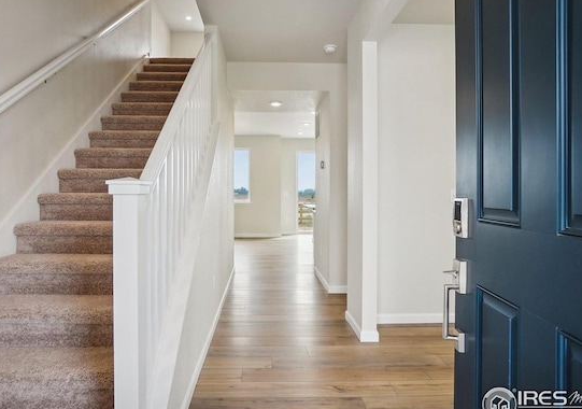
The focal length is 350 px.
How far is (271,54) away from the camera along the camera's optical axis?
389cm

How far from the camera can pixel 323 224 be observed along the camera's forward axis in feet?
15.5

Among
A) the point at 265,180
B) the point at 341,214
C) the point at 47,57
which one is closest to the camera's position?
the point at 47,57

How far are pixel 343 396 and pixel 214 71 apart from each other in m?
2.76

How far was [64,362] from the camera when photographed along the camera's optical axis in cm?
151

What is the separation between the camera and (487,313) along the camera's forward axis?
92cm

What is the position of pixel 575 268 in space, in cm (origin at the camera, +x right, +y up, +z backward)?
(51, -12, -66)

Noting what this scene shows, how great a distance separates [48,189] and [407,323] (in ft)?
10.4

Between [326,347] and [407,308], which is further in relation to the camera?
[407,308]

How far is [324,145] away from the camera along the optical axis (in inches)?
183

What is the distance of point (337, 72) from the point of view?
422cm

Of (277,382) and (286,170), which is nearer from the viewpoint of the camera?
(277,382)

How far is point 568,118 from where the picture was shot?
0.68 m

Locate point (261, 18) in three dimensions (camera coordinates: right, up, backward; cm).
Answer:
(-26, 164, -312)

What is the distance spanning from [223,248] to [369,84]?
2079mm

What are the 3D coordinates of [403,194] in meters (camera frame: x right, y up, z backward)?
(1.01, 0.09, -3.23)

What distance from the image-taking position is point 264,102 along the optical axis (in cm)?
471

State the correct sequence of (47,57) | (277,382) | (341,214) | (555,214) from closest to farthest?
(555,214) → (277,382) → (47,57) → (341,214)

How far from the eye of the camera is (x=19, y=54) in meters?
2.23

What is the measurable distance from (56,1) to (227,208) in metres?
2.38

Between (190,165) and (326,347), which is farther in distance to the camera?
(326,347)

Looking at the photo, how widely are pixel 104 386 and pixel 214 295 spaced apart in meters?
1.51

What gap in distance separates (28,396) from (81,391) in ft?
0.72
